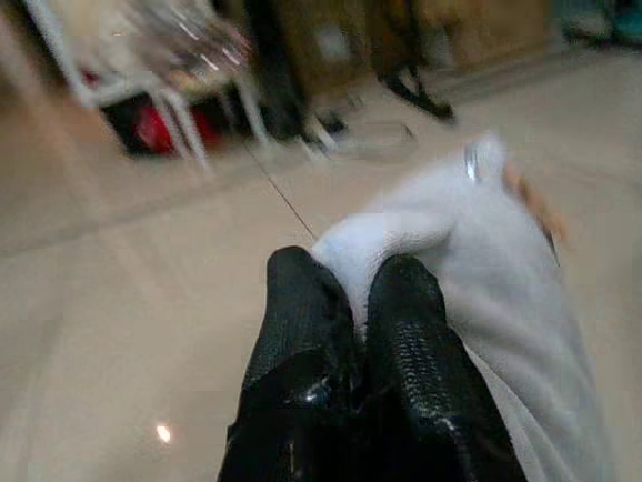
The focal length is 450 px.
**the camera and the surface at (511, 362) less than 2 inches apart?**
No.

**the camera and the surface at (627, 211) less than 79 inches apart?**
Yes.

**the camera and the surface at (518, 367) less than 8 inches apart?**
Yes.

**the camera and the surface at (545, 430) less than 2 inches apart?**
No.

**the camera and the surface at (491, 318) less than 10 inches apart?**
Yes.

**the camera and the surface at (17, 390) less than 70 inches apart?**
Yes.

